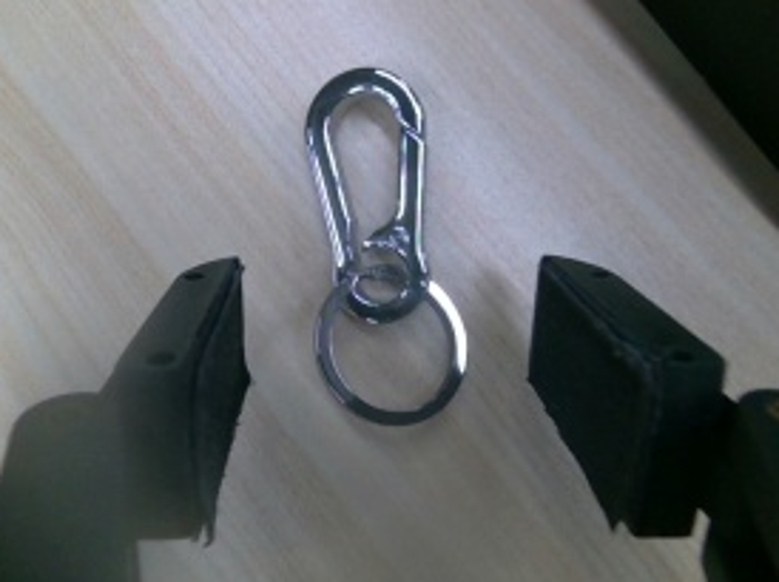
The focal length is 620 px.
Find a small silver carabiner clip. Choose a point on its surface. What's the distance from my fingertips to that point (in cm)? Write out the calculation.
Where the fingertips would meet: pixel (383, 302), depth ≈ 11.2 cm
Small silver carabiner clip: pixel (396, 239), depth ≈ 12.3 cm
Ahead = object depth − fingertip depth = 12.3 − 11.2 = 1.1 cm
Right of the fingertips ≈ 0.3 cm
Down from the fingertips ≈ -1.2 cm
Distance = √(ahead² + right² + down²) = √(1.1² + 0.3² + (-1.2)²) = 1.7 cm
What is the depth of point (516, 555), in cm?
12.0
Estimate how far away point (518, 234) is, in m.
0.12
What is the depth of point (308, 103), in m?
0.13
